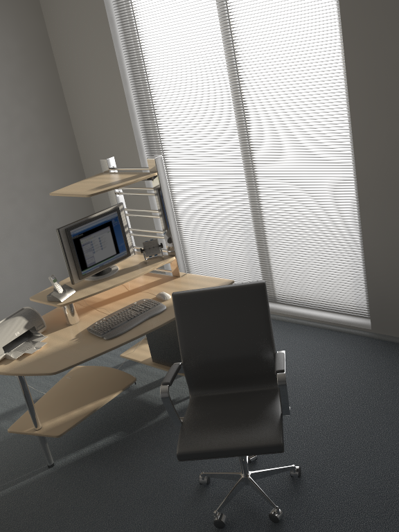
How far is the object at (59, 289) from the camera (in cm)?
383.3
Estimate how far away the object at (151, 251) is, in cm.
413.8
